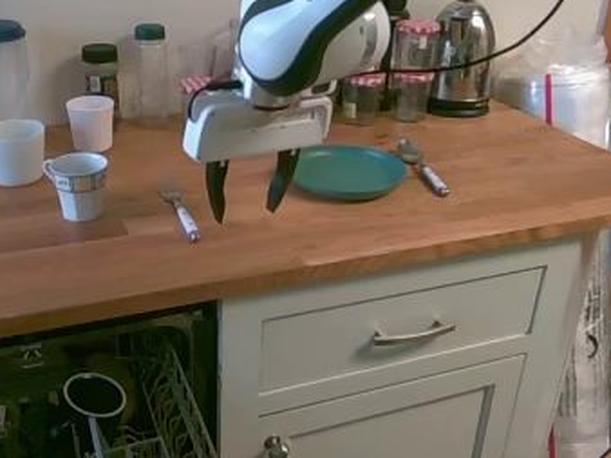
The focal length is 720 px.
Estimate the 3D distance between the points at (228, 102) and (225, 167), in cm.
8.9
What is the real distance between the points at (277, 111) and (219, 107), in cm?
7.4
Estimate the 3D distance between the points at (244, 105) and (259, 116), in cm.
3.0
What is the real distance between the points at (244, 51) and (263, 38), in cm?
2.7
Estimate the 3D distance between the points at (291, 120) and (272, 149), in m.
0.04
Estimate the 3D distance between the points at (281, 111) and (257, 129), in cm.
3.7
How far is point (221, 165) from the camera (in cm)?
88.9
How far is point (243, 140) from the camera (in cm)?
87.6
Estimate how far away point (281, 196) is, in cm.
96.3
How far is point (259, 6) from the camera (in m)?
0.70
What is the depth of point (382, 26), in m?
0.75
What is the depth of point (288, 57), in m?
0.68
